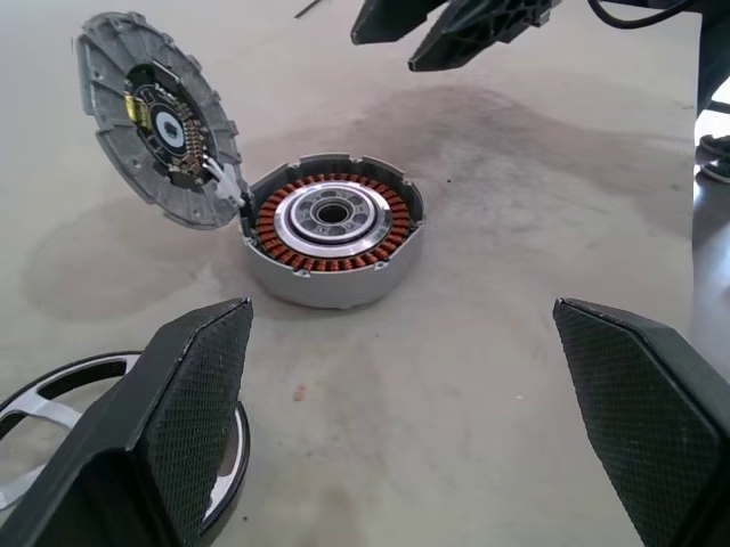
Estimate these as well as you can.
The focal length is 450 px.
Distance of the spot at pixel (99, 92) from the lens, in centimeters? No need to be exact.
15 centimeters

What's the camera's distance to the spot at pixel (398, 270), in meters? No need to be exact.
0.22 meters

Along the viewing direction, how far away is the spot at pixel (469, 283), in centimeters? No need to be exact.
23 centimeters

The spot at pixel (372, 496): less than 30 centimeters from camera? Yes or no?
Yes

